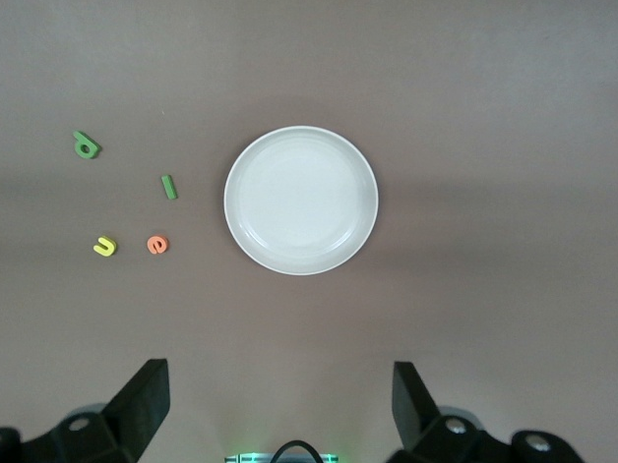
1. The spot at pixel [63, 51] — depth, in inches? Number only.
17.6
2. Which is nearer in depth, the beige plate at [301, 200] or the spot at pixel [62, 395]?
beige plate at [301, 200]
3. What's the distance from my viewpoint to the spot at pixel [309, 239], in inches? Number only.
20.9
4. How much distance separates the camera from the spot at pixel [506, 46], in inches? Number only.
18.3
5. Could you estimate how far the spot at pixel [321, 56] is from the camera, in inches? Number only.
18.1
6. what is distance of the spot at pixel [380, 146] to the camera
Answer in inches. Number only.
19.5
